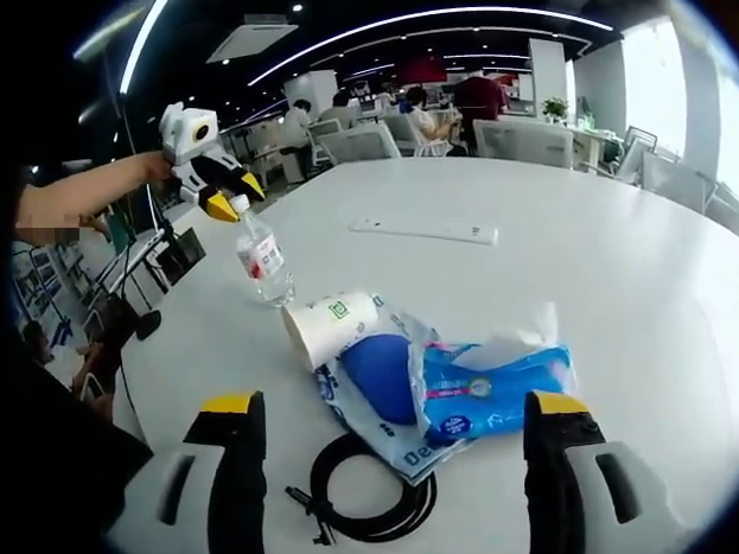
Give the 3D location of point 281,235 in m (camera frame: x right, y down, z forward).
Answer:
(-0.223, -0.105, 0.603)

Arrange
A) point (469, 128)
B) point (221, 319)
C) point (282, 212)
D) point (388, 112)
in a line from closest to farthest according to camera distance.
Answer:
point (221, 319) → point (282, 212) → point (469, 128) → point (388, 112)

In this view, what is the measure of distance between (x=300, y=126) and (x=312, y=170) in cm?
68.9

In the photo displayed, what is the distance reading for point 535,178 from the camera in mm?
596

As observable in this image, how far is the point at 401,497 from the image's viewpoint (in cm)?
14.2

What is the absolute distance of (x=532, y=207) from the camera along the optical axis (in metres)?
0.463

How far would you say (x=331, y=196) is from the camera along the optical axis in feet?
2.454

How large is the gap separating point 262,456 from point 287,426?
18.5 cm

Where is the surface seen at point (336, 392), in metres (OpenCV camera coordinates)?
(-0.034, 0.112, 0.225)

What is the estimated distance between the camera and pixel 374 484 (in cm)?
16.2

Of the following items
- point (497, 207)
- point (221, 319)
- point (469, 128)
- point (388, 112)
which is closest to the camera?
point (221, 319)

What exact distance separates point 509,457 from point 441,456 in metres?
0.076

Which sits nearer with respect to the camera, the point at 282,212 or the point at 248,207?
the point at 248,207

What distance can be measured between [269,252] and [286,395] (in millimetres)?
190

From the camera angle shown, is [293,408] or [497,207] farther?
[497,207]

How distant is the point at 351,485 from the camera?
0.164m

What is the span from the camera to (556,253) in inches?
13.11

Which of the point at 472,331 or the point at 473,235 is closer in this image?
the point at 472,331

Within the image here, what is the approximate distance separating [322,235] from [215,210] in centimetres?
29.2

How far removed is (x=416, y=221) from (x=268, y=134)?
5.508 m

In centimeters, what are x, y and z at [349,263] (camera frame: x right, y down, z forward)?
(-3.4, -2.2, 42.9)

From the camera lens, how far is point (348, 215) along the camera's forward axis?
596mm

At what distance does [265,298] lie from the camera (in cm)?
37.5
